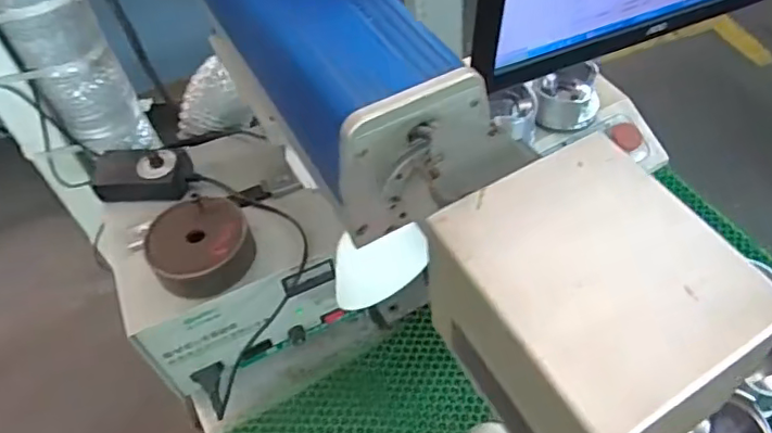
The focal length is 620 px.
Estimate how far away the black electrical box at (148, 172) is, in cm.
62.7
